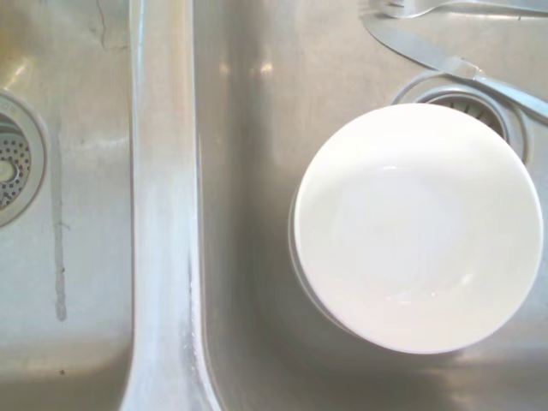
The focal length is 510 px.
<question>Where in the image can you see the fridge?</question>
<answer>I can't tell, because I don't see any fridge.</answer>
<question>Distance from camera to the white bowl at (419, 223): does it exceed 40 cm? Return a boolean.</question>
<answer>False</answer>
